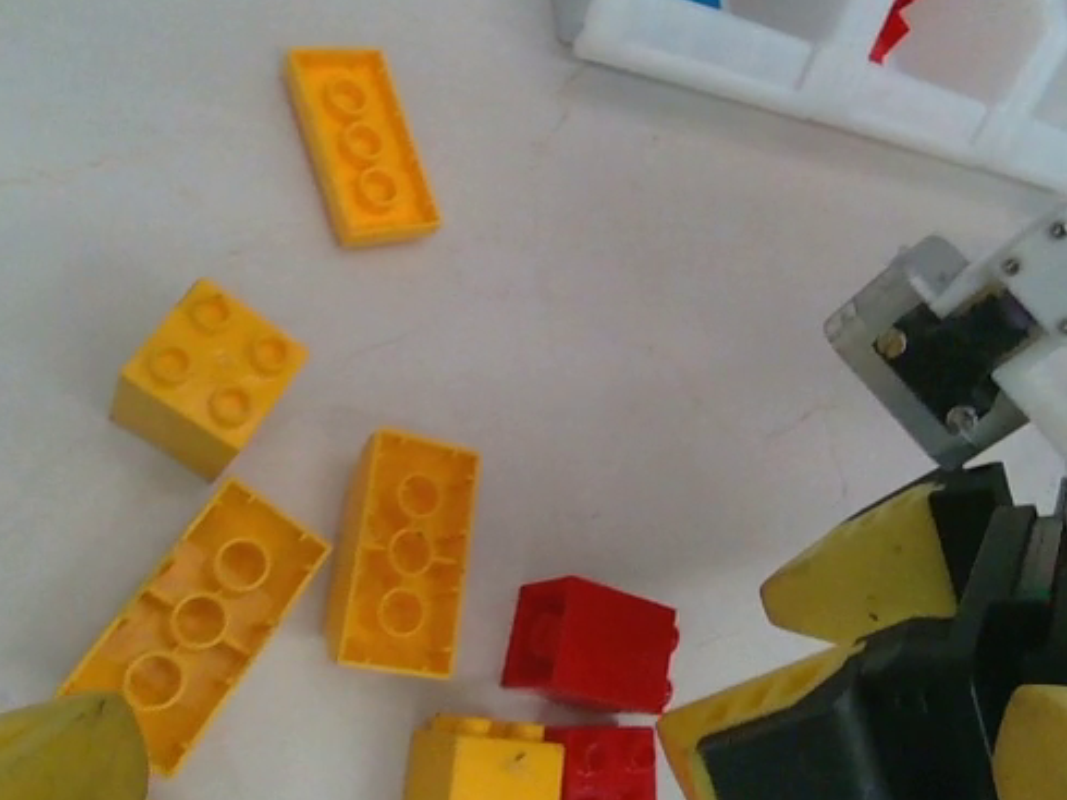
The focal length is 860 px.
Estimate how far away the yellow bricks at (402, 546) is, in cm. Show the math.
Real size ≈ 6.3 cm
Endpoints: (386, 669), (418, 436)
Apparent size = √((418 − 386)² + (669 − 436)²) = 235 px
Distance = focal length × real size / apparent size = 860 × 6.3 / 235 = 23.1 cm
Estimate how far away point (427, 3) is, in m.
0.31
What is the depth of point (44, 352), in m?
0.22
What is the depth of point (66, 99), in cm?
23.7
